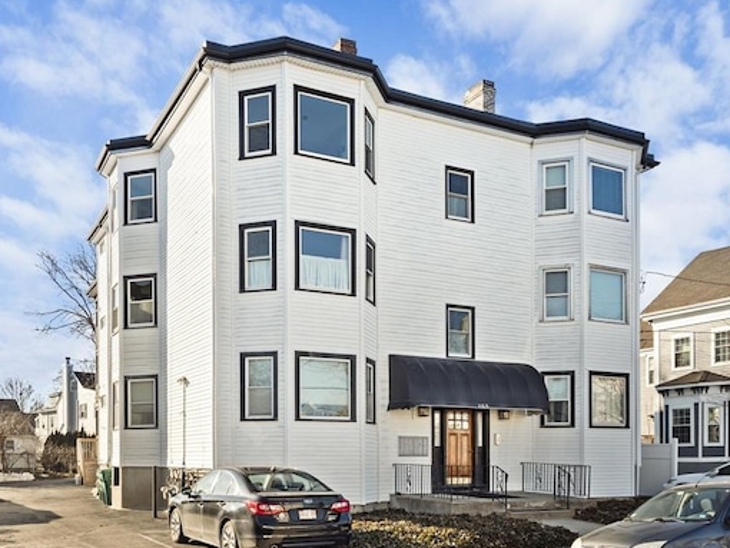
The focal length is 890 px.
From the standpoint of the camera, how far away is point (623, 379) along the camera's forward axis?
2324 centimetres

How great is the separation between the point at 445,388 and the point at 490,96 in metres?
8.74

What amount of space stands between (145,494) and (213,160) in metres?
8.70

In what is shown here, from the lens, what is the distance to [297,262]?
1848 cm

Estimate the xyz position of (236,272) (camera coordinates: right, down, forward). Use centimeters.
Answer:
(-271, -3, 1878)

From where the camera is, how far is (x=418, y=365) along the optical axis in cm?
2061

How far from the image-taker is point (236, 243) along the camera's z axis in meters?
18.8

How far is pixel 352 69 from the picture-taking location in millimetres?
19284

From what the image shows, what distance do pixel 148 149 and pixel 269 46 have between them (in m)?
6.40

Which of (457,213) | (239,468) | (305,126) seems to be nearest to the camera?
(239,468)

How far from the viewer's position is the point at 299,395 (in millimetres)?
18151

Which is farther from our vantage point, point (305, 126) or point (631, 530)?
point (305, 126)

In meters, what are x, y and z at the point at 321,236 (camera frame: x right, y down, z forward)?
(-0.93, -0.79, 18.91)

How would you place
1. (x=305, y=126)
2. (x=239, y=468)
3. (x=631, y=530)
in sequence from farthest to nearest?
(x=305, y=126) → (x=239, y=468) → (x=631, y=530)

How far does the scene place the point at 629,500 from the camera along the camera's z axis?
70.3 ft

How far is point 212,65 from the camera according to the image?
18942 millimetres

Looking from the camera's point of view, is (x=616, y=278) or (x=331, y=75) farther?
(x=616, y=278)

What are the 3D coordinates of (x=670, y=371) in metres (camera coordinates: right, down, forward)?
(12.19, 3.88, 35.15)

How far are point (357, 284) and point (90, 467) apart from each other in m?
17.0

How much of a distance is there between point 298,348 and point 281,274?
158 cm

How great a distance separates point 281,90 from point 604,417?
11.7m

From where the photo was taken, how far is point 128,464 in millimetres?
22401

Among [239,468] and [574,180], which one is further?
[574,180]
